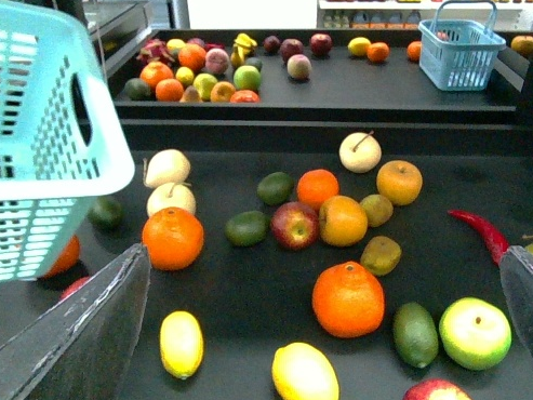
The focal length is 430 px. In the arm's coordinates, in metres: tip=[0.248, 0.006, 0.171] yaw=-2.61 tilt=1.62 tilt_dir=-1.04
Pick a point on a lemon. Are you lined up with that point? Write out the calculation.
Lemon: pixel (307, 378)
Spot straight below the gripper: below the image
Offset right in the image ~ 0.006 m
Offset up in the image ~ 0.243 m
Image right, in the arm's axes = (cos(yaw), sin(yaw)) = (cos(-2.61), sin(-2.61)) = (-0.862, -0.507)
Image up, in the arm's axes = (-sin(yaw), cos(yaw)) = (0.507, -0.862)
Move = offset right * image right + offset up * image up = 0.006 * (-0.862, -0.507) + 0.243 * (0.507, -0.862) = (0.118, -0.213) m
New position = tip + move = (0.248, 0.006) + (0.118, -0.213) = (0.366, -0.207) m
Distance to move = sqrt(0.118**2 + (-0.213)**2) = 0.244 m
Lined up (within 0.02 m)? 0.244 >= 0.02, so no
